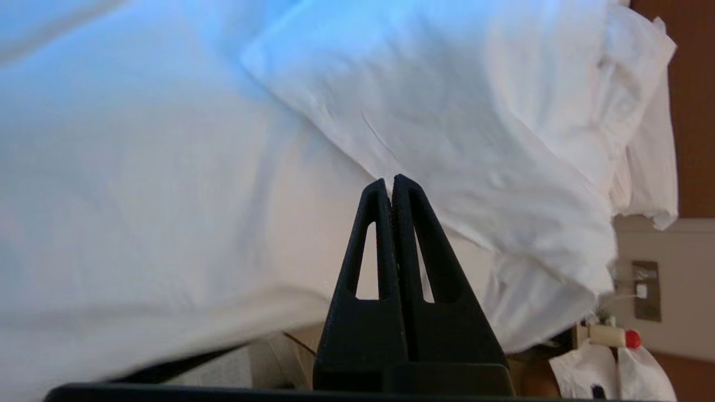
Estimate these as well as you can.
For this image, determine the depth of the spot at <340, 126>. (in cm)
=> The spot at <340, 126> sits about 22.7 cm away.
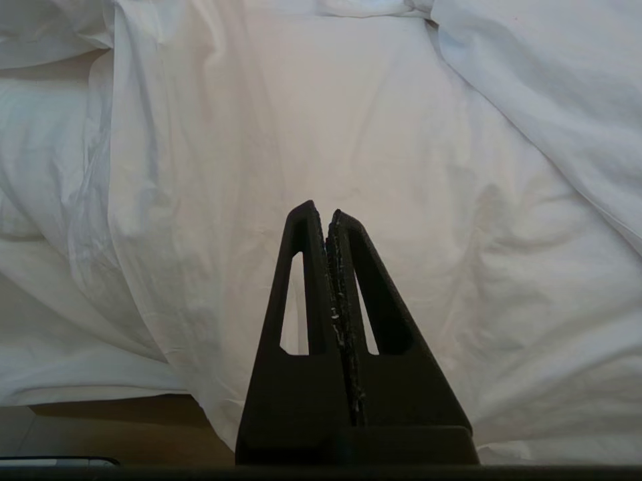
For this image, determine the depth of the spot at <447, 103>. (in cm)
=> The spot at <447, 103> sits about 35.7 cm away.
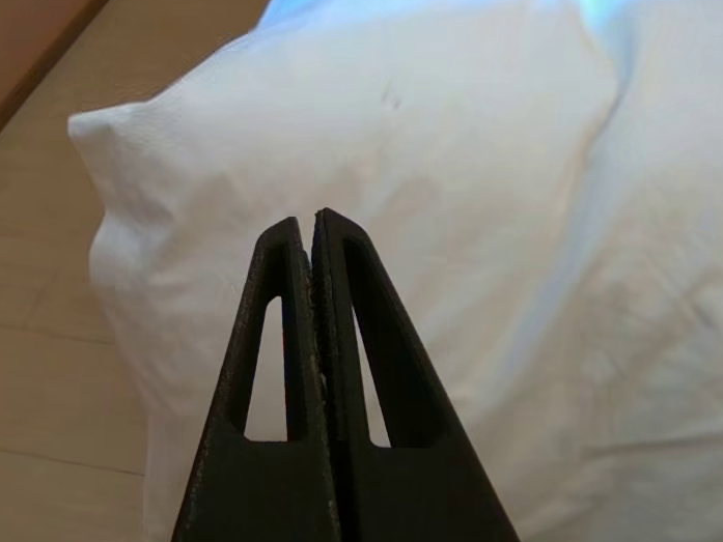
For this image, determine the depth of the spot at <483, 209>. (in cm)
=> The spot at <483, 209> sits about 39.6 cm away.
